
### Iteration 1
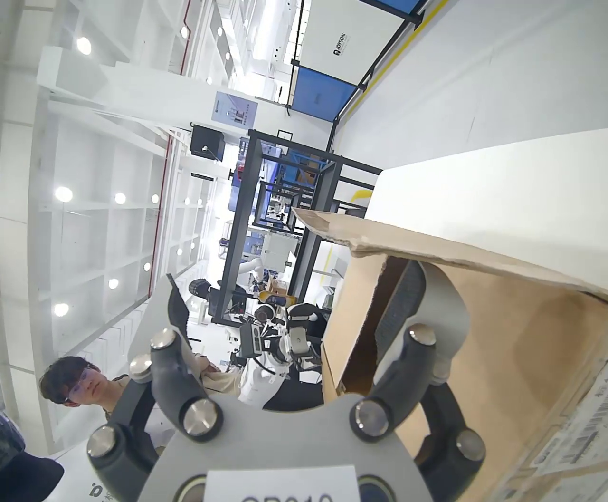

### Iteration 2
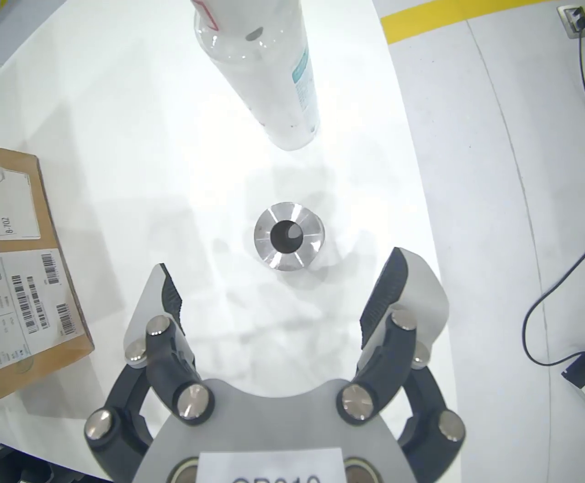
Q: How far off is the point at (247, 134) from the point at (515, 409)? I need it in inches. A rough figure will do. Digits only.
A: 45
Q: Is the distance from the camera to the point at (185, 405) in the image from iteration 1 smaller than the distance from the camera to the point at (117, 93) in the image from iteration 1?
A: yes
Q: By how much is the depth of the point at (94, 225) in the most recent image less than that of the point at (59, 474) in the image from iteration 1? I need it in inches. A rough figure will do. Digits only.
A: 6
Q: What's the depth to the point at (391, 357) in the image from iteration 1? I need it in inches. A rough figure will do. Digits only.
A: 3
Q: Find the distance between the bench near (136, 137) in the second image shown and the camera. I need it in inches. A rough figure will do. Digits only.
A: 8
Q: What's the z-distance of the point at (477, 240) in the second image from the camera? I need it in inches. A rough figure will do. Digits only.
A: 26
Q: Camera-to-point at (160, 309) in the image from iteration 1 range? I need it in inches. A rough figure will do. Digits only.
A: 4
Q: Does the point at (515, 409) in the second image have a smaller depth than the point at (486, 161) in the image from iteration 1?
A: no
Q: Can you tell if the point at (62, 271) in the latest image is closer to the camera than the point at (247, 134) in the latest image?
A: no
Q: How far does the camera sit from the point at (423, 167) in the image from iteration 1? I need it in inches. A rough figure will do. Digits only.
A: 20
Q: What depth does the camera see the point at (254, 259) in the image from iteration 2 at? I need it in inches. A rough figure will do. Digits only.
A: 7
